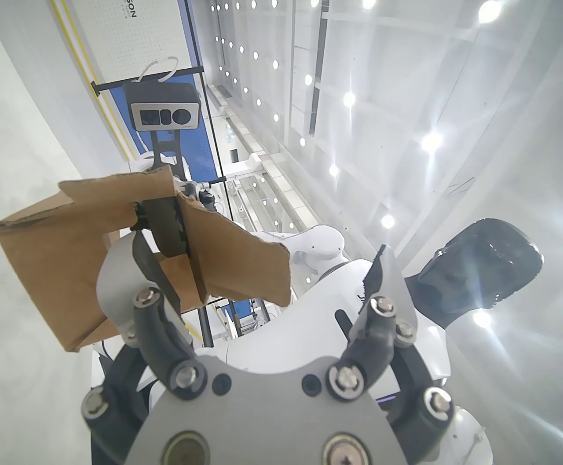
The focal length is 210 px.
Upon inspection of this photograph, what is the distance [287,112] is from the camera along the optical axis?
18.312 feet

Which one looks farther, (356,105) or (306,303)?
(356,105)

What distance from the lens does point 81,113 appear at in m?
1.844

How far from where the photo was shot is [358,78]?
381.6 centimetres

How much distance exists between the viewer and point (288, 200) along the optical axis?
6122 millimetres

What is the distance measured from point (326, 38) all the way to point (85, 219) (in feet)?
18.721

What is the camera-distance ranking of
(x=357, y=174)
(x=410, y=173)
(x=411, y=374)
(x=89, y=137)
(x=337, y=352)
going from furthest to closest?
1. (x=357, y=174)
2. (x=410, y=173)
3. (x=89, y=137)
4. (x=337, y=352)
5. (x=411, y=374)

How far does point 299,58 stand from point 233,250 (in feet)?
20.359

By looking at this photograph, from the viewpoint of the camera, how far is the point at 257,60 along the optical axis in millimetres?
5778

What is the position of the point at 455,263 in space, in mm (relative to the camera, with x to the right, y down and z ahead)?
(405, 58, 439)

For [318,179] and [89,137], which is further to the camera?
[318,179]

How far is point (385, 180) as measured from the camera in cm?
412.5

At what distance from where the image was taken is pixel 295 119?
5.578 metres

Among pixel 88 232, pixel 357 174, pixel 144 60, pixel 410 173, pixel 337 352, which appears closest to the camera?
pixel 88 232

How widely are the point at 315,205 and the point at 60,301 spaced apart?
6075 mm

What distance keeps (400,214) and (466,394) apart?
336.6 cm

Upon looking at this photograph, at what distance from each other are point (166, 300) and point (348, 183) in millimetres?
5264

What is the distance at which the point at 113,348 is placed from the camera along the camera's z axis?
4.280 ft

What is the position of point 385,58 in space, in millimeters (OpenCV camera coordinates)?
(1950, -2959, 3303)

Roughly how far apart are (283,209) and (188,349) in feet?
21.422

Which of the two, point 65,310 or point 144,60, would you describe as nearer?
point 65,310

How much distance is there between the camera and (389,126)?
3678mm

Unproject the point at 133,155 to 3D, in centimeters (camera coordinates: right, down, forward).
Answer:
(-186.8, -111.6, 283.6)
